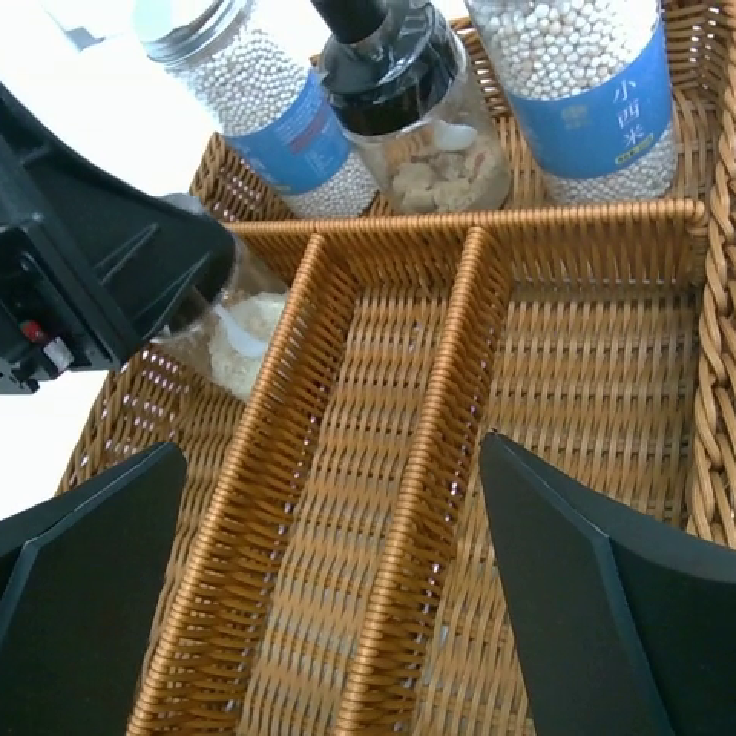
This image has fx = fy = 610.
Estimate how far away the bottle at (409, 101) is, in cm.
26.1
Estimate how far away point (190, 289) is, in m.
0.23
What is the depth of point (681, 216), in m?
0.22
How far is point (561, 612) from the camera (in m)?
0.09
